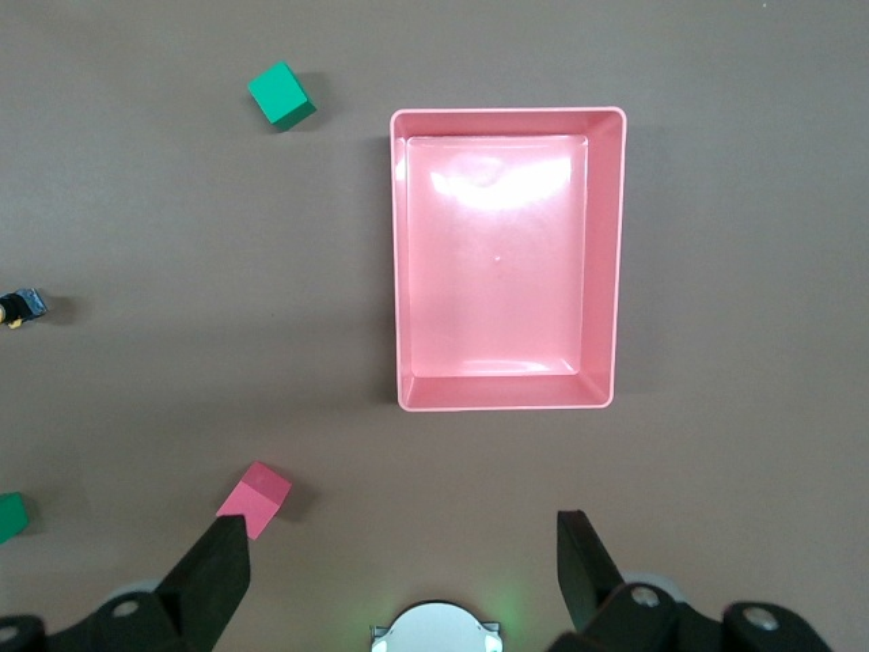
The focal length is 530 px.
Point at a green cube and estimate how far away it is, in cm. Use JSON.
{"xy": [280, 94], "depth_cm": 56.8}
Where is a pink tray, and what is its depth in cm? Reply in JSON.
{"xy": [509, 258], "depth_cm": 65.4}
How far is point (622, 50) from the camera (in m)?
0.61
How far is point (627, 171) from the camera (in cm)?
63.5
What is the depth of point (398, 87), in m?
0.61
